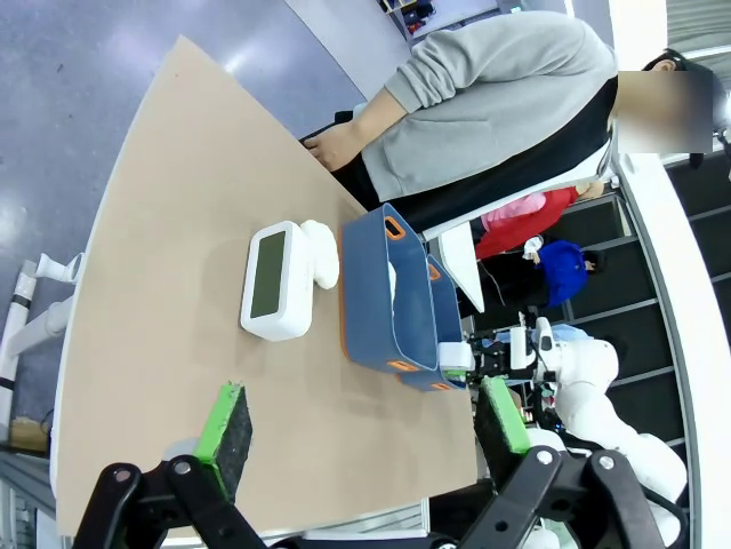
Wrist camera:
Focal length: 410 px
What's the distance to the surface at (62, 235) from the camera position (metres)?
=> 0.982 m or so.
How far away from the viewer does the surface at (97, 243) sit (metres)?
=> About 0.321 m.
Work out how far the surface at (517, 97) is from the camera's viewpoint. Answer in metres.
=> About 0.698 m from the camera.
Determine whether the surface at (443, 429) is positioned farther from the camera than the surface at (683, 289). Reply YES or NO.
=> NO
What's the distance from my viewpoint to the surface at (705, 350) (metres)?
=> 3.198 m, roughly.
Say the depth of the surface at (223, 323). Answer in metres.
=> Maybe 0.442 m.
So how far is the surface at (683, 289) from the surface at (705, 350) (metres)?
=> The distance is about 0.722 m.
